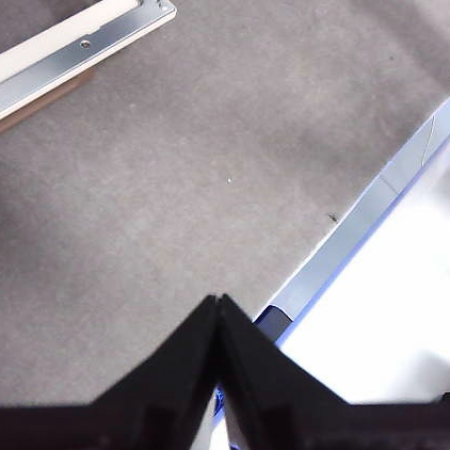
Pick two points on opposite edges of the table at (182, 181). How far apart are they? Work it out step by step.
Physical size ≈ 23.0 cm
Endpoints: (87, 81), (281, 284)
Size in the image = √((281 - 87)² + (284 - 81)²) = 281 px
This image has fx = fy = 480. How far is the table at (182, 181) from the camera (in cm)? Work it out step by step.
Depth = focal length · physical size / size in the image = 480 · 23.0 / 281 = 39.3 cm
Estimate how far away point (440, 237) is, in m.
0.45
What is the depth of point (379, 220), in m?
0.45
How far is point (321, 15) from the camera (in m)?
0.50
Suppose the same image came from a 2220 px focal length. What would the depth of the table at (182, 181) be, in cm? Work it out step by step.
Depth = focal length · physical size / size in the image = 2220 · 23.0 / 281 = 181.7 cm
